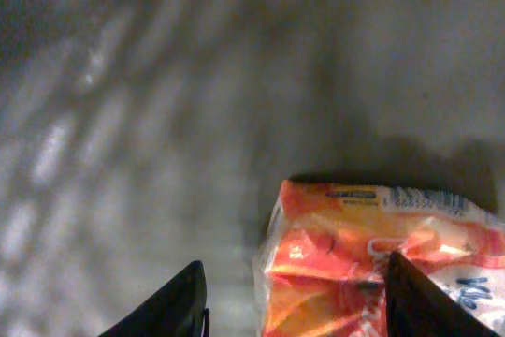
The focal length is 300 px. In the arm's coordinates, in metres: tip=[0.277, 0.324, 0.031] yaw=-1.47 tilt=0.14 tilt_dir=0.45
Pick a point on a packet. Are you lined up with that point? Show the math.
Packet: pixel (340, 225)
Where the gripper would land: (286, 276)
Gap right in the image ~ 0.015 m
Gap up in the image ~ 0.022 m
Image right, in the arm's axes = (cos(yaw), sin(yaw)) = (cos(-1.47), sin(-1.47)) = (0.101, -0.995)
Image up, in the arm's axes = (-sin(yaw), cos(yaw)) = (0.995, 0.101)
Move = gap right * image right + gap up * image up = 0.015 * (0.101, -0.995) + 0.022 * (0.995, 0.101) = (0.023, -0.013) m
New position = tip + move = (0.277, 0.324) + (0.023, -0.013) = (0.300, 0.311) m
Distance to move = sqrt(0.023**2 + (-0.013)**2) = 0.026 m
Lined up (within 0.02 m)? 0.026 >= 0.02, so no
